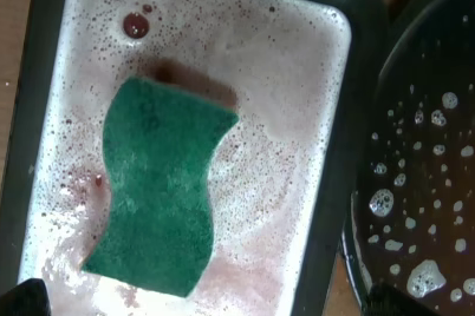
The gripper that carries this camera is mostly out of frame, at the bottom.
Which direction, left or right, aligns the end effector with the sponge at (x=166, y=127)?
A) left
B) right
A
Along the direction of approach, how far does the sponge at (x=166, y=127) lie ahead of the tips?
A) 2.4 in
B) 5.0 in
B
